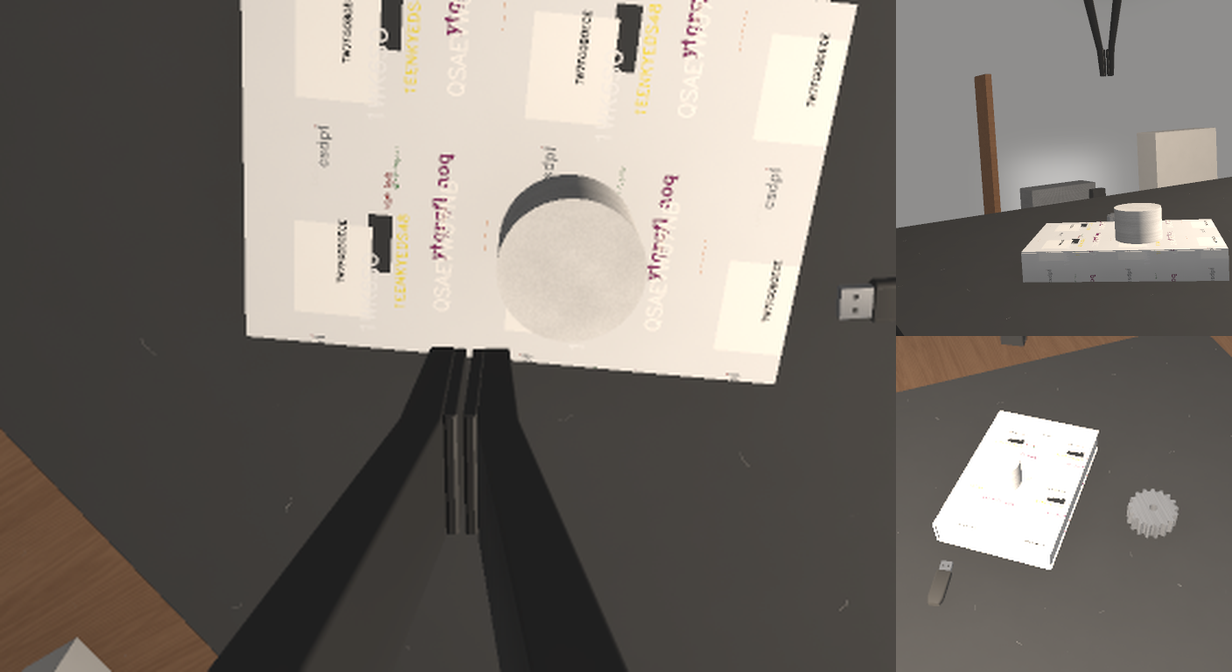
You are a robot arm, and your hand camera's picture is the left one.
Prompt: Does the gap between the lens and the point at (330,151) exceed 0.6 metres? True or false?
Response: False.

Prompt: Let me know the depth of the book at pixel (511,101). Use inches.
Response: 11.9 inches.

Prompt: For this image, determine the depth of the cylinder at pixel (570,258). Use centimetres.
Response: 28.9 centimetres.

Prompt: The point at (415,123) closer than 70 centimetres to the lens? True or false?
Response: True.

